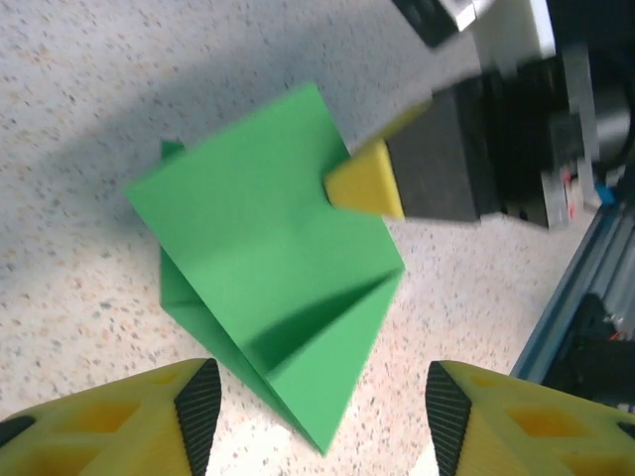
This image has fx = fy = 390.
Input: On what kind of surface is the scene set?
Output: A pale, speckled surface.
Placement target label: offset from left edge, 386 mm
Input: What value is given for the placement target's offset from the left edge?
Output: The given offset from the left edge is 386 mm.
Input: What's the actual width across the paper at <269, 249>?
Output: To fit around the paper at <269, 249>, the fingers should spread 12 centimetres.
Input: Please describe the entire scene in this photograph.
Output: A green sheet, apparently folded paper, lies on a pale speckled surface. A dark mechanical gripper with a yellow tip reaches in from the upper right and touches or hovers over the sheet. Two yellow and black fingers are visible along the bottom edge of the view.
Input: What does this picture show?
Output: The picture shows a folded green sheet on a speckled surface, with yellow and black robotic gripper parts around it.
